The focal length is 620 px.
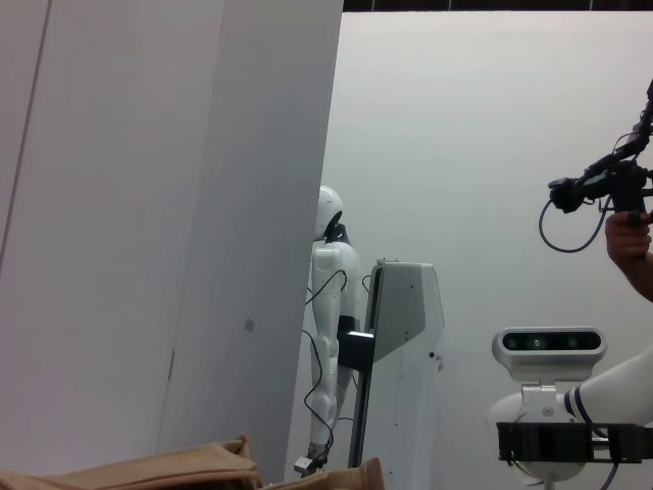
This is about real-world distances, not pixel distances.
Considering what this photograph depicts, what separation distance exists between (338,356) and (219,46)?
1.51 metres

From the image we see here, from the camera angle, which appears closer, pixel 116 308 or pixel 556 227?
pixel 116 308

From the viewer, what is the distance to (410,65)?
117.46 inches

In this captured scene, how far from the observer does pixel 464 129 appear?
2874mm

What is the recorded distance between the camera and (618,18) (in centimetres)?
282.7

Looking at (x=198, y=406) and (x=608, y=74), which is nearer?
(x=198, y=406)

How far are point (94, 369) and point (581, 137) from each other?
8.244ft

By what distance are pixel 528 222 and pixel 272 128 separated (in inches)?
73.27

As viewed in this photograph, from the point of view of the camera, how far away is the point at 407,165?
114.61 inches

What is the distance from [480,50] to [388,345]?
59.50 inches

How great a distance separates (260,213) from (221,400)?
0.35 m

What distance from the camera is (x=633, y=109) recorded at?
273.8cm

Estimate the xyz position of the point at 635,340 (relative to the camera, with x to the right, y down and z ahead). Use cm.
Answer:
(132.5, 39.0, 263.7)

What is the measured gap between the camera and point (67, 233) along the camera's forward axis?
0.74 meters

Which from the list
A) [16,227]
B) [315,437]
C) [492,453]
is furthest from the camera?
[492,453]

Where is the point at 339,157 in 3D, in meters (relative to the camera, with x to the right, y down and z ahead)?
(0.095, -0.435, 2.997)

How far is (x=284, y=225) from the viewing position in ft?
4.19

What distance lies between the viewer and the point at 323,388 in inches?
88.19

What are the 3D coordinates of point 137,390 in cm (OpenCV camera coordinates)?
(-26.6, 20.9, 91.4)

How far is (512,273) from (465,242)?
0.795 ft

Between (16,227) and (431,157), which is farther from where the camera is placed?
(431,157)

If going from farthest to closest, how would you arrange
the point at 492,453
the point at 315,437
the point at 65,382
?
the point at 492,453, the point at 315,437, the point at 65,382

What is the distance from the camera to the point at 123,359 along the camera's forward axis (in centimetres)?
87.6
